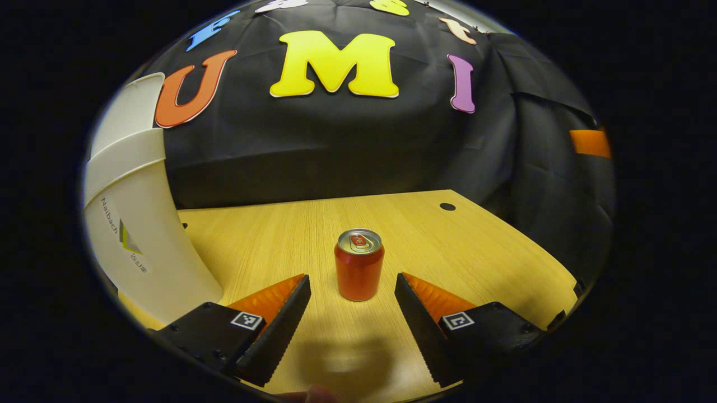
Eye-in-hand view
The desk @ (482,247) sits 33.9 cm from the camera.
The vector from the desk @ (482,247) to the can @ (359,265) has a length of 33.0 cm.
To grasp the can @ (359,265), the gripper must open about 5.5 cm.
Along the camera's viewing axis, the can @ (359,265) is 18.8 cm out.
